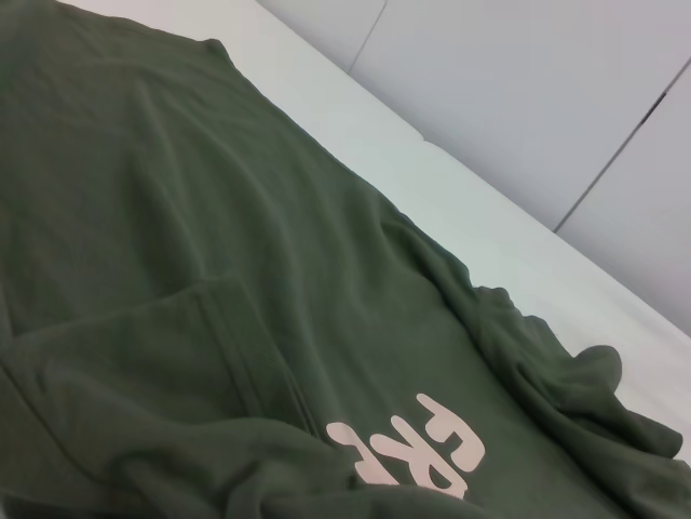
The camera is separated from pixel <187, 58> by 62.8 cm.
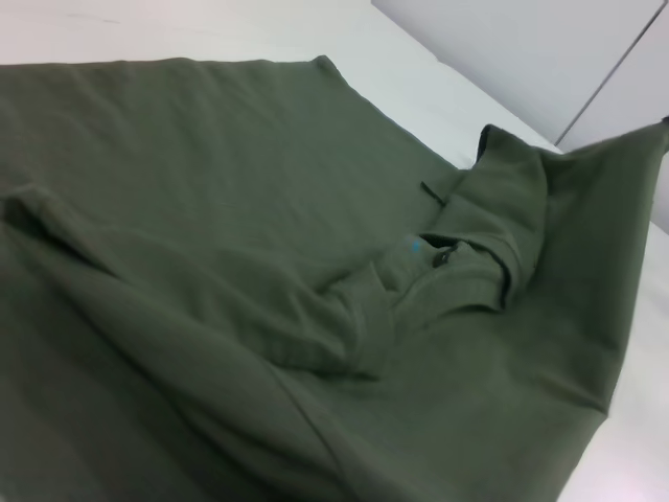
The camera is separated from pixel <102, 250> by 29.9 cm.
